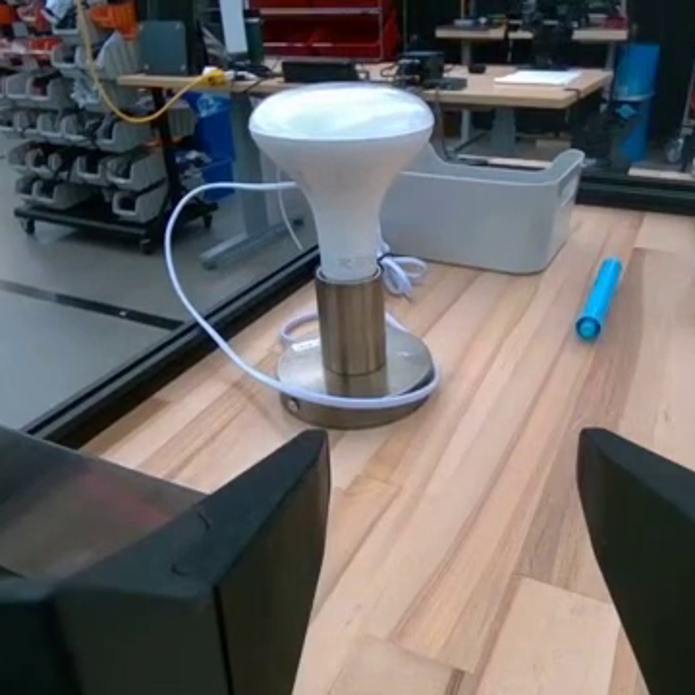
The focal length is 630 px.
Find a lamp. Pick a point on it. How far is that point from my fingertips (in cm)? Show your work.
Where the fingertips would meet: at (461, 463), depth: about 11.0 cm
Lamp: at (340, 134), depth: about 29.2 cm
Ahead = object depth - fingertip depth = 29.2 - 11.0 = 18.2 cm
Right of the fingertips: about -3.9 cm
Down from the fingertips: about -12.2 cm
Distance = sqrt(ahead^2 + right^2 + down^2) = sqrt(18.2^2 + (-3.9)^2 + (-12.2)^2) = 22.3 cm
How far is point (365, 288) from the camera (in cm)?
35.8
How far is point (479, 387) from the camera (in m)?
0.400
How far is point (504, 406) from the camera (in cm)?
38.1
